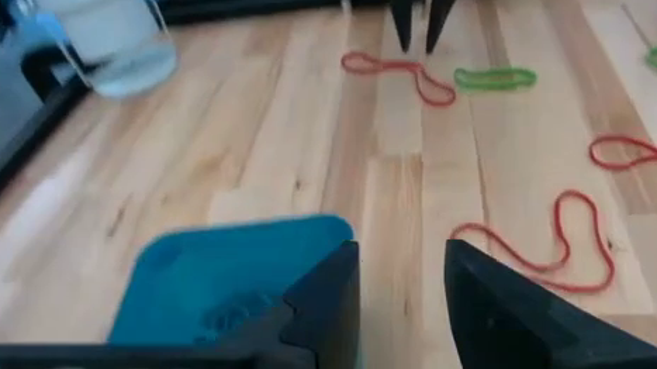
Q1. At what distance from the camera does the spot at 400,235 appear (inches)? Roughly is fine. Leave out the unit.
A1. 13

Q2. How far back from the lens is the teal bin near 222,275 (inches)? Roughly is fine. Leave out the unit.
A2. 12

